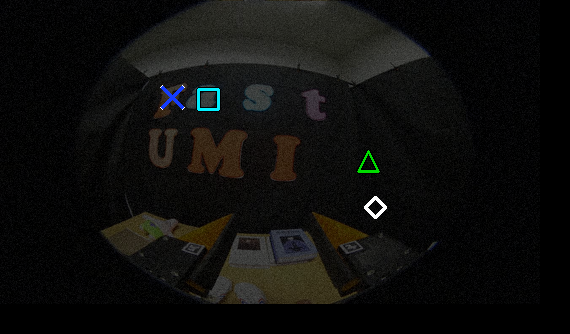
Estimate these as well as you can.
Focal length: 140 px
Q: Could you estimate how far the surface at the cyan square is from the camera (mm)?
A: about 786 mm
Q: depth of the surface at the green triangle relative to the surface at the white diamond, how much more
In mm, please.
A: about 139 mm
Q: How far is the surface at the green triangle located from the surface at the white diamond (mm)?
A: about 390 mm
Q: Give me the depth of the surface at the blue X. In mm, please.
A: about 745 mm
